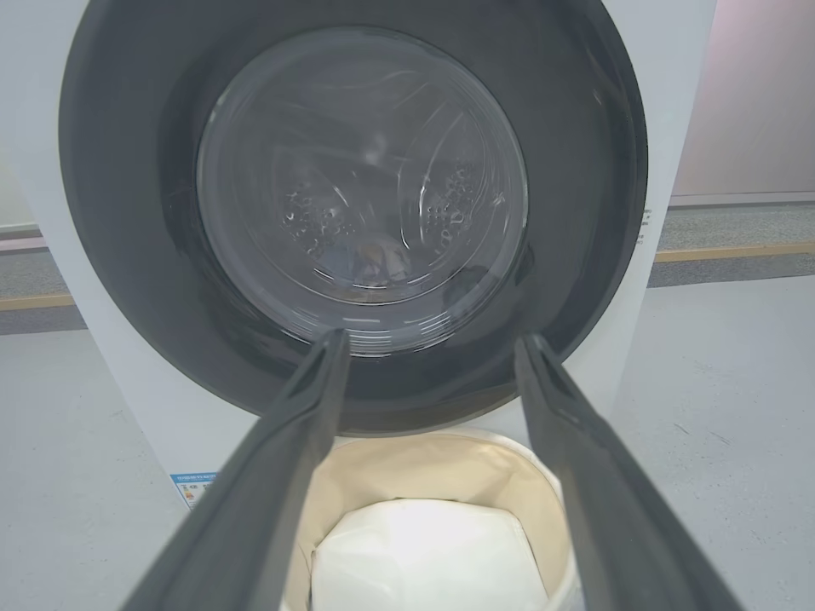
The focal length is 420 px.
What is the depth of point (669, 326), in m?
1.027
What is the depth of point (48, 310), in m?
1.036
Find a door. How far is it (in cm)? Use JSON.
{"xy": [353, 178], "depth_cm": 38.1}
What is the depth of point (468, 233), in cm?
40.8
